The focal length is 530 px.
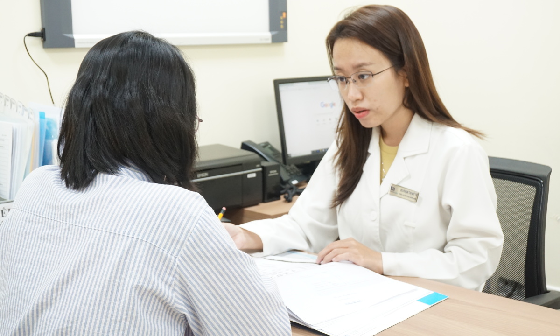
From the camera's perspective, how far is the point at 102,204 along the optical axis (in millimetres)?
829

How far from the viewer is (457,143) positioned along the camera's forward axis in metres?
1.51

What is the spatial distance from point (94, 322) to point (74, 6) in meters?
1.55

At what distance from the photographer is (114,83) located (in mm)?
906

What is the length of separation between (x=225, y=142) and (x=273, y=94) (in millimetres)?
389

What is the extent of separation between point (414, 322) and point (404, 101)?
2.46 feet

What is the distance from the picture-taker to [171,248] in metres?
0.79

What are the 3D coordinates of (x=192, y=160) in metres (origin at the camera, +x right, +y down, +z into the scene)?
(-0.17, -0.01, 1.01)

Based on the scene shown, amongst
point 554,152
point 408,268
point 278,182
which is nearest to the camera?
point 408,268

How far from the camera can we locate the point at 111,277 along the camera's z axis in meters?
0.78

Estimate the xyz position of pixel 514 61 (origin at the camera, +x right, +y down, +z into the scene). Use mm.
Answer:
(1259, -573, 2836)

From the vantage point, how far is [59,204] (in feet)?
2.84

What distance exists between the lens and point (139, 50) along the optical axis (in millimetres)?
927

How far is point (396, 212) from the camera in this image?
5.13 ft

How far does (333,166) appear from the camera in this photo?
69.7 inches

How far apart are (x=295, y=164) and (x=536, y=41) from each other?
1.42 m

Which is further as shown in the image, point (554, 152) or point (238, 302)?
point (554, 152)

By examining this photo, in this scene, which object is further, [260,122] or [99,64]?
[260,122]

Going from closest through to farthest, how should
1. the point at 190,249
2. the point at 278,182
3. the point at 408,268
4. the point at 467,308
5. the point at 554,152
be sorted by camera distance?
the point at 190,249 → the point at 467,308 → the point at 408,268 → the point at 278,182 → the point at 554,152

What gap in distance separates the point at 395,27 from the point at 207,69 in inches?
44.7

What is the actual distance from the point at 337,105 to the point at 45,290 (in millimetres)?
2123

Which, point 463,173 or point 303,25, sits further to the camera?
point 303,25

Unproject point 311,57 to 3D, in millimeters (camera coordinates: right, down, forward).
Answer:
(168, -597, 2855)
